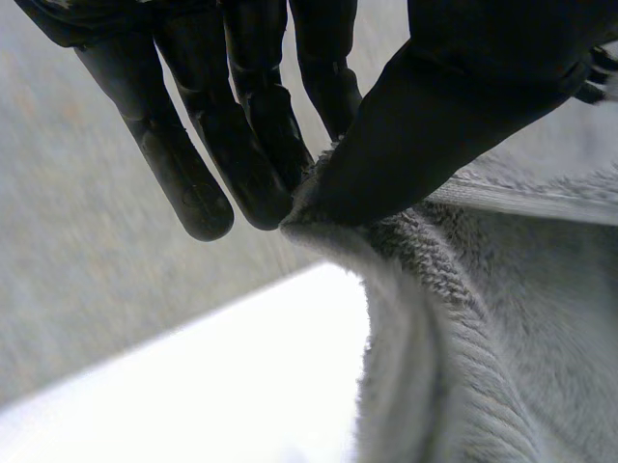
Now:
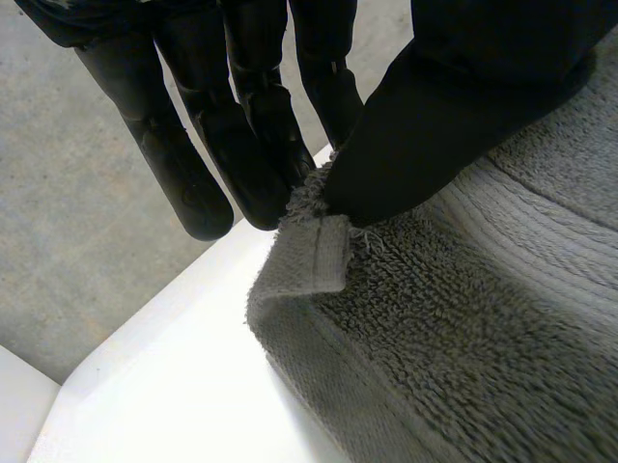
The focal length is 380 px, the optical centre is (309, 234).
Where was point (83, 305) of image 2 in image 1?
[25, 360]
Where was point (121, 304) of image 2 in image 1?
[58, 367]
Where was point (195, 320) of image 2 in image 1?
[120, 414]
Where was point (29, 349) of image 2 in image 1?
out of view
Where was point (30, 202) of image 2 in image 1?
[21, 264]
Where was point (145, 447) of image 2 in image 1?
out of view
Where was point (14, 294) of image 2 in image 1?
out of view
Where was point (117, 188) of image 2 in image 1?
[97, 272]
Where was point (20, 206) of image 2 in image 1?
[12, 266]
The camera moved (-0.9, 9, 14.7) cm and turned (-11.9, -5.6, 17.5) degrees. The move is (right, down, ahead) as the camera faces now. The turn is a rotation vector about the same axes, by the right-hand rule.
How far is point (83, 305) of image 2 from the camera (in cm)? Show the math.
In image 1: (25, 360)
Lens distortion: small
Without the rotation = (25, 360) rotated by (11.9, 5.6, -17.5) degrees = (126, 337)
Parallax in x = 126 − 83 = 43 px
Pixels from centre = 126 − 309 = -183 px
Depth = (focal length × move right − pixels from centre × move ahead) ÷ parallax = (380 × (-0.9) − (-183) × 14.7) ÷ 43 = (-342 − (-2690.1)) ÷ 43 = 2348.1 ÷ 43 = 54.6 cm
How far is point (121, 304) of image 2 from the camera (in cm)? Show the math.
In image 1: (58, 367)
Lens distortion: small
Without the rotation = (58, 367) rotated by (11.9, 5.6, -17.5) degrees = (155, 335)
Parallax in x = 155 − 121 = 34 px
Pixels from centre = 155 − 309 = -154 px
Depth = (focal length × move right − pixels from centre × move ahead) ÷ parallax = (380 × (-0.9) − (-154) × 14.7) ÷ 34 = (-342 − (-2263.8)) ÷ 34 = 1921.8 ÷ 34 = 56.5 cm
